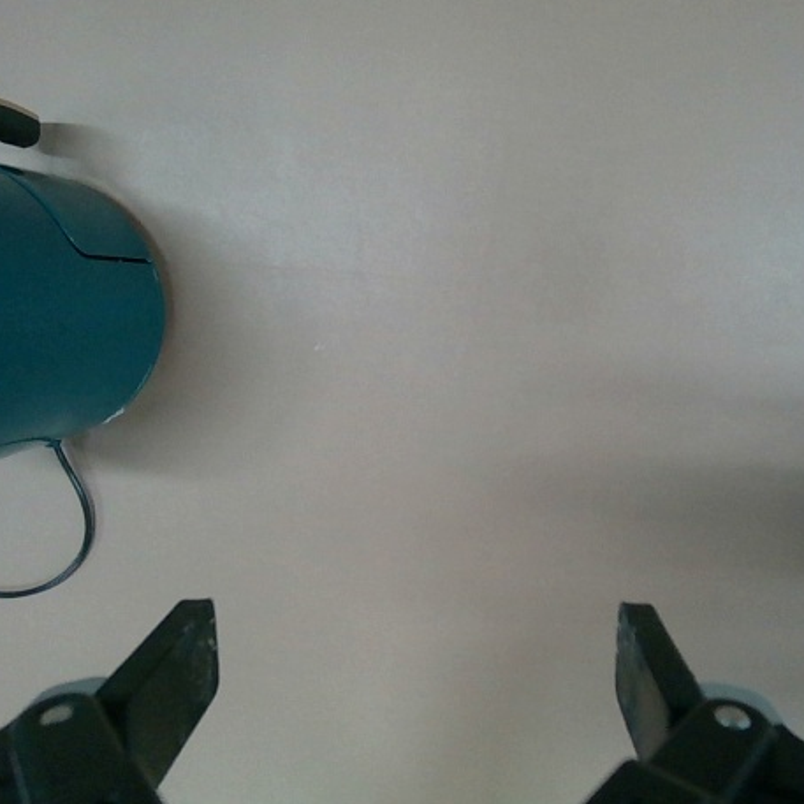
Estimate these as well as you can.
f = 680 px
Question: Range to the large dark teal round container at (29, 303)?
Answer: 42.2 cm

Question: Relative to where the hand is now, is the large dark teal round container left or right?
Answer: Left

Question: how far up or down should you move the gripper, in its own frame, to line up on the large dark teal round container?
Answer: Up: 9.3 cm

